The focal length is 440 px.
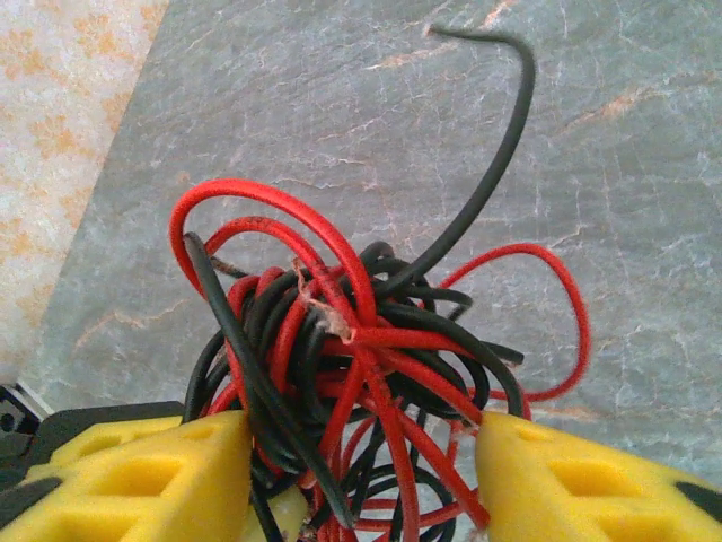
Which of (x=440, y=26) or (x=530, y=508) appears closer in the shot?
(x=530, y=508)

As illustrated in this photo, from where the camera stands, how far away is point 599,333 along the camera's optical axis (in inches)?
8.65

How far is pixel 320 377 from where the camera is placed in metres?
0.091

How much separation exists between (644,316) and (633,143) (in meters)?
0.093

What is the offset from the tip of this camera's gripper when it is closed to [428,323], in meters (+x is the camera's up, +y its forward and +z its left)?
(0.024, -0.005, -0.012)

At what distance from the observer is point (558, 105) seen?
0.260m

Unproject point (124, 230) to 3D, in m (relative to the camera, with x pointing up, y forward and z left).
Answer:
(0.039, 0.471, 0.259)

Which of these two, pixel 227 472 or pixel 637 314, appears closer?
pixel 227 472

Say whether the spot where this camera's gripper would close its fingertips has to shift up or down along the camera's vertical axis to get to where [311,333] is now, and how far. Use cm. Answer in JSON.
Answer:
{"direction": "up", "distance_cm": 2.2}

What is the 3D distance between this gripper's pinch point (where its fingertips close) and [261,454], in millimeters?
24

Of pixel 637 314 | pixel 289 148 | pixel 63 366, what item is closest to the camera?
pixel 637 314

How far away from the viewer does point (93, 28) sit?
561mm

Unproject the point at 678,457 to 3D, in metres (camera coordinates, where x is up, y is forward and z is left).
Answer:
(-0.084, 0.192, -0.137)

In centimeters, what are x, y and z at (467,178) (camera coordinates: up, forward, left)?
(5.6, 27.8, -6.4)

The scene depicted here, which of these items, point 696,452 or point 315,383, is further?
point 696,452

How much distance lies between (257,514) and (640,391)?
0.609ft

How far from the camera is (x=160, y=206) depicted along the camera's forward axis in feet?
1.467

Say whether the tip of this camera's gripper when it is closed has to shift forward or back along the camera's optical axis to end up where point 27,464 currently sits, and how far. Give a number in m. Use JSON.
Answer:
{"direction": "forward", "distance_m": 0.019}

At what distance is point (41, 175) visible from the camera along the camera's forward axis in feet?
1.811

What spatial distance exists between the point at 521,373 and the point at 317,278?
0.601ft

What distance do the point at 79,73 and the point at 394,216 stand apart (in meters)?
0.513

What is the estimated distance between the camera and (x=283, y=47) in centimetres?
40.8

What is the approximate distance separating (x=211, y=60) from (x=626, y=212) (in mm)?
429

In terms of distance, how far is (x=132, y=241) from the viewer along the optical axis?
0.458 m

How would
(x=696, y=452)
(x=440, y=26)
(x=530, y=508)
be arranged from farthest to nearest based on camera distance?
1. (x=440, y=26)
2. (x=696, y=452)
3. (x=530, y=508)

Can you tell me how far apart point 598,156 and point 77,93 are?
0.616m

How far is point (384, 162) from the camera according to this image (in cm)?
31.5
